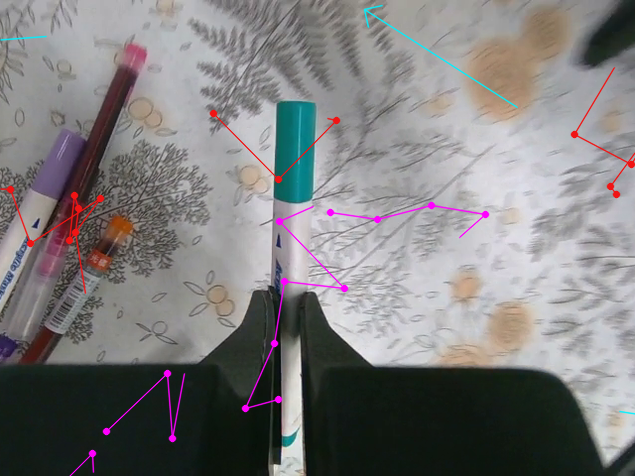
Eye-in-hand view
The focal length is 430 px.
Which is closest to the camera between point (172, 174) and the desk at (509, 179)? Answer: point (172, 174)
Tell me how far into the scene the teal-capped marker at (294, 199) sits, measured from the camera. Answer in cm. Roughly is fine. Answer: 13 cm
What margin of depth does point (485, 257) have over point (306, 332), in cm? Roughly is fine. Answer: 15 cm
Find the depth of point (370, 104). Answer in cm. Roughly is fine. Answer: 23 cm
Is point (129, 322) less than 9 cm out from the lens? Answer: no
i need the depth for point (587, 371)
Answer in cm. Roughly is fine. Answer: 27 cm
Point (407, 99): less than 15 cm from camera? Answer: no
